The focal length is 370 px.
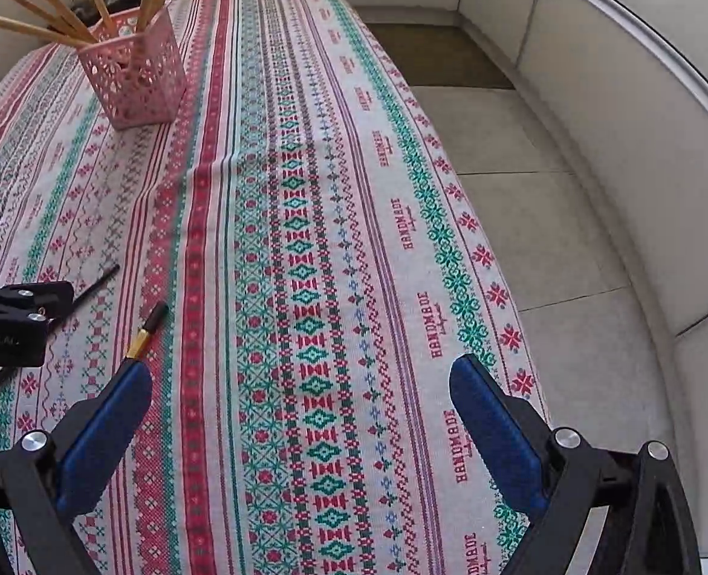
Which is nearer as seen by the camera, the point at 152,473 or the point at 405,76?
the point at 152,473

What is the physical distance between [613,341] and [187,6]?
927 millimetres

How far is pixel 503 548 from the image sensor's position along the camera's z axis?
6.20 inches

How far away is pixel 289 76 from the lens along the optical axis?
0.33 metres

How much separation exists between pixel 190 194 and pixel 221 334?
0.12 metres

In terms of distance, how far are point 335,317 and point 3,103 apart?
57.2cm

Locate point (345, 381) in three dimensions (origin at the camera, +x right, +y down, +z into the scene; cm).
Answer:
(-0.4, 5.1, 19.9)

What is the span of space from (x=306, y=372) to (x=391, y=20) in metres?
1.20

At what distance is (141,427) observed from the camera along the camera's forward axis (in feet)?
0.58

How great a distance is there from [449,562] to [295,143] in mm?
301

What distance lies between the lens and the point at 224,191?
0.25 meters

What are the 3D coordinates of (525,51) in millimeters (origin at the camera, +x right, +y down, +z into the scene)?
(453, -568, 723)

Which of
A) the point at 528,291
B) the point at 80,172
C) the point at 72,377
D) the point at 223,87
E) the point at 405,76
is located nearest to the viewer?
the point at 72,377

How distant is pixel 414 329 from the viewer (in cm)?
21.7

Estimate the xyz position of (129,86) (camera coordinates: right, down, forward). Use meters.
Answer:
(-0.191, -0.174, 0.246)

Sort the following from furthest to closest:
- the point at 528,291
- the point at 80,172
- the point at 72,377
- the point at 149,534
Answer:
the point at 528,291 > the point at 80,172 > the point at 72,377 > the point at 149,534

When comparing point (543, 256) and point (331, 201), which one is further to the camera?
point (543, 256)

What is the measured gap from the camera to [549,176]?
2.369ft

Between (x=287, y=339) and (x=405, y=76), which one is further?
(x=405, y=76)

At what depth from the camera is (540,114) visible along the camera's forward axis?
77.2 cm

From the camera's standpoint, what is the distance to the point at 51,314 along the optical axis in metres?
0.13

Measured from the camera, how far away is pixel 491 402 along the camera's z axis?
9.1cm
